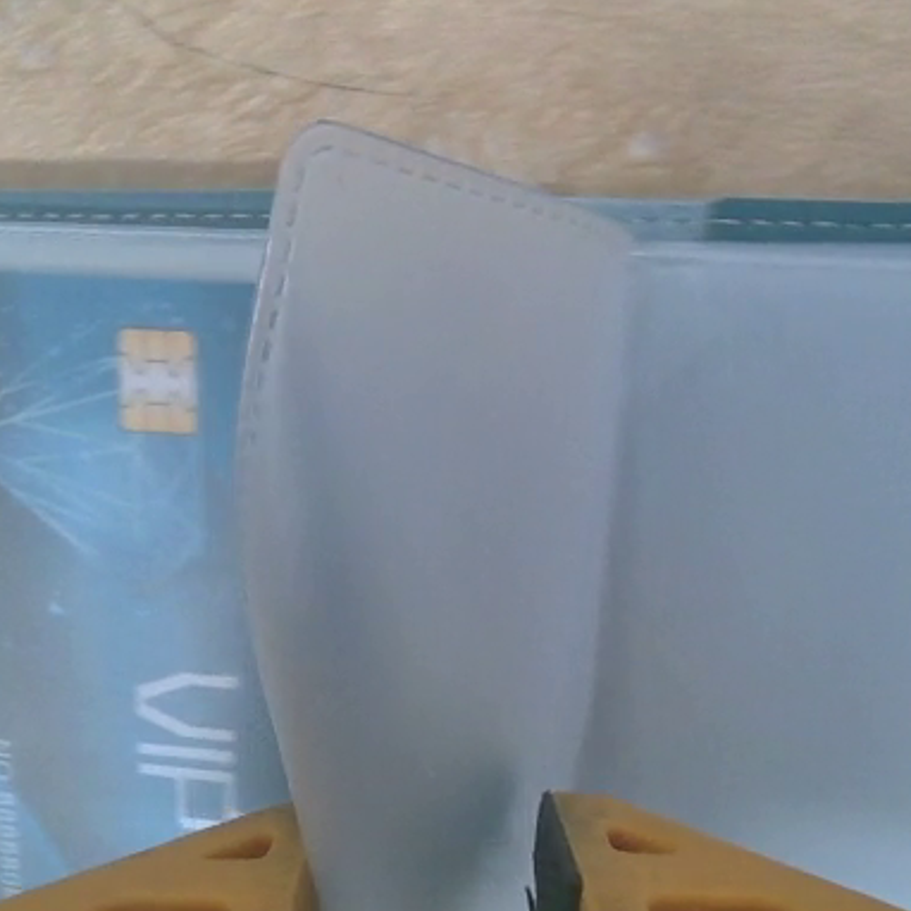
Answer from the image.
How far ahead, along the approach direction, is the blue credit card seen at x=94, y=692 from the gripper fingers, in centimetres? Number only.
2.2
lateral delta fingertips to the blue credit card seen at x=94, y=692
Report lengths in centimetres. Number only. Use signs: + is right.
-4.2
